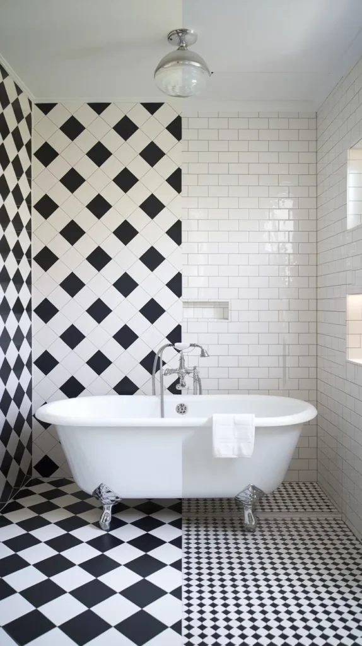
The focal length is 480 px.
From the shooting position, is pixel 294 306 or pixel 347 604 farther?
pixel 294 306

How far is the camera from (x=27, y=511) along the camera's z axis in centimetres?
321

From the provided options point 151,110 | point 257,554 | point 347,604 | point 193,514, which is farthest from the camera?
point 151,110

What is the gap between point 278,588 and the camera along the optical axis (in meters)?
2.32

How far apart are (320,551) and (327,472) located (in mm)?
937

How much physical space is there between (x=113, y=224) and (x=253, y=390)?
1722mm

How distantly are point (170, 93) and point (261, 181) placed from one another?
3.83 ft

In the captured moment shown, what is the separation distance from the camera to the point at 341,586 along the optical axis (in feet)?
7.68

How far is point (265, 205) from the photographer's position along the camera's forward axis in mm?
3842

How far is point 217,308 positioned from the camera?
12.8 feet

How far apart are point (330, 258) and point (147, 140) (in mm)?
1682

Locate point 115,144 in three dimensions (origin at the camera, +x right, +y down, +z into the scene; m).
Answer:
(-0.52, -1.41, 3.81)

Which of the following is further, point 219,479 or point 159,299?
point 159,299

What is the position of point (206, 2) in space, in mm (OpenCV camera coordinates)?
(132, -1656, 2504)

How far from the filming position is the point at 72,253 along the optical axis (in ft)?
12.6

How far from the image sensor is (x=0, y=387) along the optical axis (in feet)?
10.7

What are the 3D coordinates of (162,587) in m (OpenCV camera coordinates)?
(-0.09, 1.26, 2.32)

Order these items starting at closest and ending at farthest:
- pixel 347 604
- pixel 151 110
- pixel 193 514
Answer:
pixel 347 604, pixel 193 514, pixel 151 110

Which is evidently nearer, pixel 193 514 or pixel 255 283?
pixel 193 514

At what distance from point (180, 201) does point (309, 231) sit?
3.45ft

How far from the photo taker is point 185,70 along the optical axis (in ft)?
8.98

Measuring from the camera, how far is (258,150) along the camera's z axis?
12.6ft

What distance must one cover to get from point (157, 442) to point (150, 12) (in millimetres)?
2386
